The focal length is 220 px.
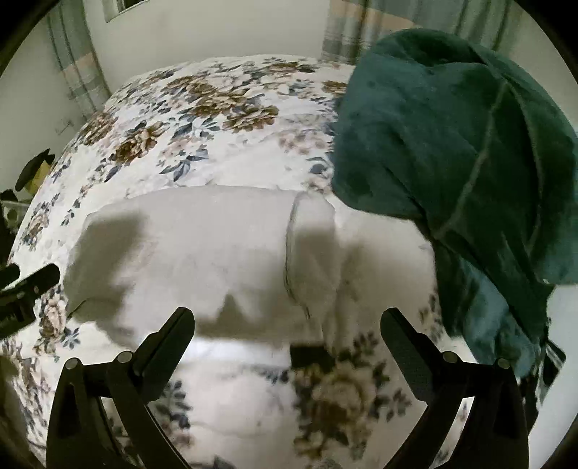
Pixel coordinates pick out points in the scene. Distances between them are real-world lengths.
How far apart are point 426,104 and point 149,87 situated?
0.795 meters

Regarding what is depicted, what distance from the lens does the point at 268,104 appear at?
0.401 m

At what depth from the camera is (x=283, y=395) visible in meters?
0.200

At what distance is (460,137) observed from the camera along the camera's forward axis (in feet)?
0.579

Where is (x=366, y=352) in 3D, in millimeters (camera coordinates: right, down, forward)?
(92, 124, 223)

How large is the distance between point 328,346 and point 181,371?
16.9 cm

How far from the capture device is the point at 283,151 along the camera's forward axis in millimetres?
336

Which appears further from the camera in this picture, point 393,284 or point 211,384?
point 393,284

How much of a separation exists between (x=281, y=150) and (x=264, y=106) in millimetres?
153

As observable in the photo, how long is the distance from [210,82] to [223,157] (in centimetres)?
35.0

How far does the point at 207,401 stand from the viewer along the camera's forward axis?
190 millimetres

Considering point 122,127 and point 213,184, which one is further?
point 122,127

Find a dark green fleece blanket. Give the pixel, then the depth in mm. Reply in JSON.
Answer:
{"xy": [463, 144], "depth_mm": 176}

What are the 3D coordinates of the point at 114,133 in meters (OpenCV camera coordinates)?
(-0.445, -0.288, 0.390)

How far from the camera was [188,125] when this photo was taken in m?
0.376

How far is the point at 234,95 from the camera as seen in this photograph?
42.5 cm

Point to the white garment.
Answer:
(202,252)

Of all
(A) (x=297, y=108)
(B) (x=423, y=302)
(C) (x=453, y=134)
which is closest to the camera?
(C) (x=453, y=134)

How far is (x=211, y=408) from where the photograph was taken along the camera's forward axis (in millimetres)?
187
